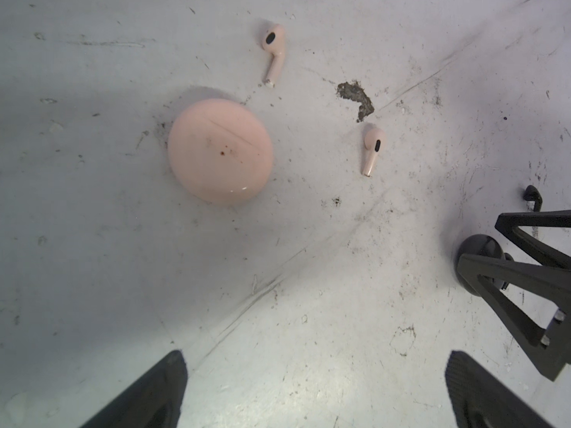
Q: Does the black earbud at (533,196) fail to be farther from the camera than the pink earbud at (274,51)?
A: no
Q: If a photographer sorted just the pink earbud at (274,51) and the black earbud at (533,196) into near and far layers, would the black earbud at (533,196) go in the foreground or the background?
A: the background
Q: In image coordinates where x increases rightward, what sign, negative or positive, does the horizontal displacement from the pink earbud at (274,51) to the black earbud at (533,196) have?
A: positive
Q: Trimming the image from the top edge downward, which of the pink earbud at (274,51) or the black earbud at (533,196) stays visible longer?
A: the black earbud
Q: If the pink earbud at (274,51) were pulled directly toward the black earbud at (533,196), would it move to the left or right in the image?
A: right
